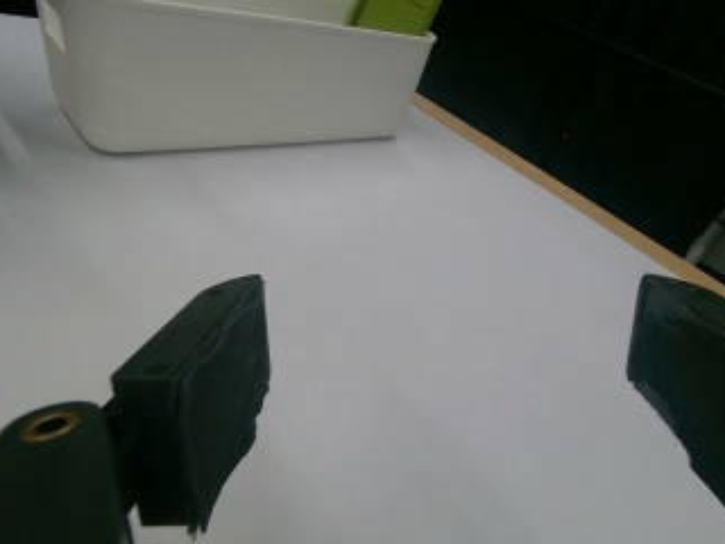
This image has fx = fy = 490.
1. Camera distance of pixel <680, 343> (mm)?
79
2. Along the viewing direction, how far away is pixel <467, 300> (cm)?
29.3
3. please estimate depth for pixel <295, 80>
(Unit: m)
0.353
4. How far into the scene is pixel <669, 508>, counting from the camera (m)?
0.207
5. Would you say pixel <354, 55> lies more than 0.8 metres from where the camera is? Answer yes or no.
No.
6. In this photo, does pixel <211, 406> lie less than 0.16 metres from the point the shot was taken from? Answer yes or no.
Yes.
